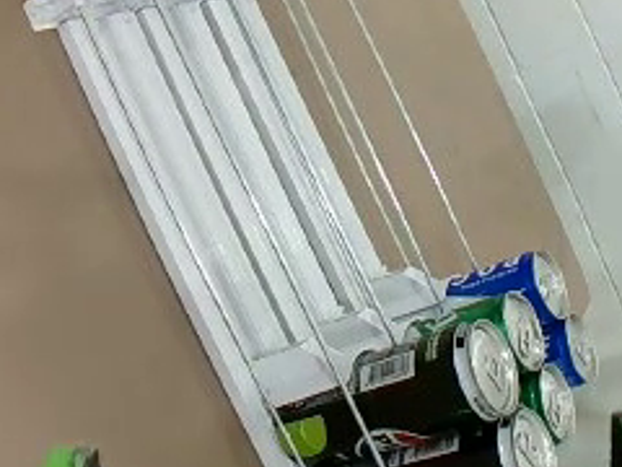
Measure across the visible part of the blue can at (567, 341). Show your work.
Real size ≈ 4.6 cm
Opposite edges: (562, 319), (578, 384)
Size in the image = sqrt((578 - 562)^2 + (384 - 319)^2) = 67 px
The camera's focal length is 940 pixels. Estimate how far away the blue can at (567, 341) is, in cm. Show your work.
Depth = focal length * real size / size in the image = 940 * 4.6 / 67 = 64.5 cm
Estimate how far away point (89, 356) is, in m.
0.45
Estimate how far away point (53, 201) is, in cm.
46.4
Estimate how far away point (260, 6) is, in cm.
71.9
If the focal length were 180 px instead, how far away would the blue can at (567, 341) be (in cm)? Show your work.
Depth = focal length * real size / size in the image = 180 * 4.6 / 67 = 12.4 cm
